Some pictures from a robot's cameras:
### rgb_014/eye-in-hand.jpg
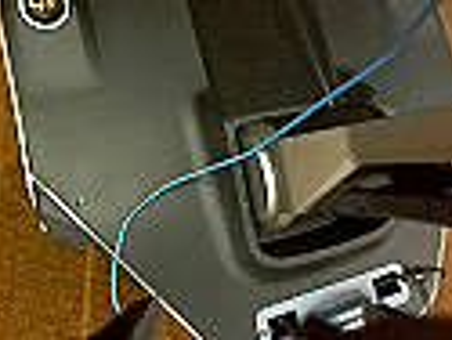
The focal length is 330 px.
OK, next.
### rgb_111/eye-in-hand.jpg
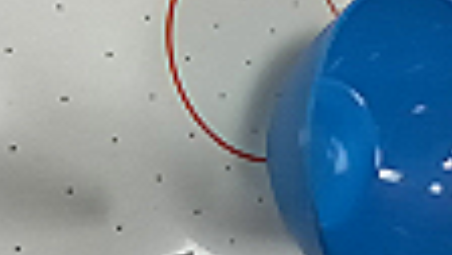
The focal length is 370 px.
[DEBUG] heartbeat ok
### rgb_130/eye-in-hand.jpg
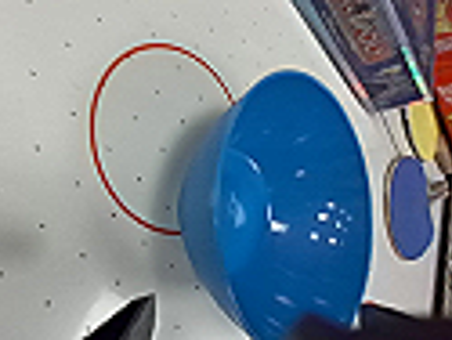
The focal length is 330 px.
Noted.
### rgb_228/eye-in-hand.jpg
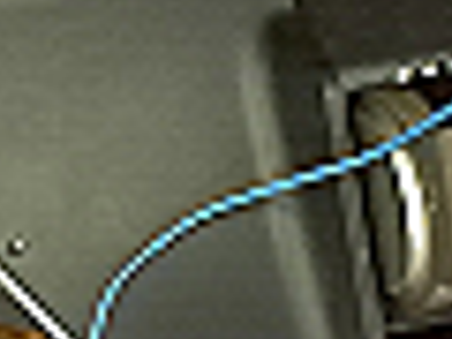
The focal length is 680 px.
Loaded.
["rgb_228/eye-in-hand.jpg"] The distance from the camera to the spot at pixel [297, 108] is 39.6 centimetres.
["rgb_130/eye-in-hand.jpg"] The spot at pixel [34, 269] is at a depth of 14.5 centimetres.
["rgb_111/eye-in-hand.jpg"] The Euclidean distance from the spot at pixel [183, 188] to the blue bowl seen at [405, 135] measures 14.9 centimetres.
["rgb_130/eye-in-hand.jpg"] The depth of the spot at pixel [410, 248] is 49.7 centimetres.
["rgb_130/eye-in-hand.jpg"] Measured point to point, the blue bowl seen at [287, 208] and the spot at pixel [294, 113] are 7.7 centimetres apart.
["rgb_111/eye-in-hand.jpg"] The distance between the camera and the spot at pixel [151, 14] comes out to 16.9 centimetres.
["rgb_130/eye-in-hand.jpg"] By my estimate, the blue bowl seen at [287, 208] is 26.4 centimetres from the camera.
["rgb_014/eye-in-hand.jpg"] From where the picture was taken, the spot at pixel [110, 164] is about 37.3 centimetres away.
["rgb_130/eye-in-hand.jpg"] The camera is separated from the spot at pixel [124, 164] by 18.3 centimetres.
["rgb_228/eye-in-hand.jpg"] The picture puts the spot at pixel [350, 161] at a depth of 33.3 centimetres.
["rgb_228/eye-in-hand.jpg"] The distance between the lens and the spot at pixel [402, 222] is 32.9 centimetres.
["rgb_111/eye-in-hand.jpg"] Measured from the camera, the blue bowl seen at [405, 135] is 23.1 centimetres away.
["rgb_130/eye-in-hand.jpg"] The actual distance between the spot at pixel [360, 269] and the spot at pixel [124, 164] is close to 17.8 centimetres.
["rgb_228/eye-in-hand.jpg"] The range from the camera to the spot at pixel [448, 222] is 31.0 centimetres.
